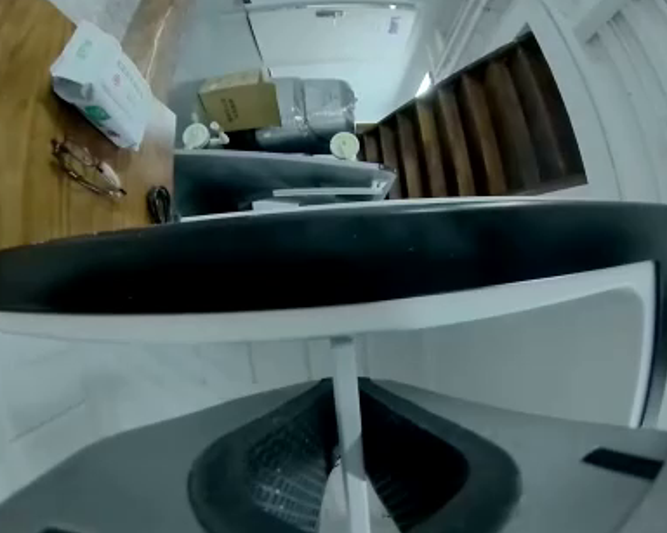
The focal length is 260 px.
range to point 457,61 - 2.29 metres
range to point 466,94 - 1.89 metres
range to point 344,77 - 3.42 metres
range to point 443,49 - 2.43 metres
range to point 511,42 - 1.43 metres
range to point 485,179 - 1.90 metres
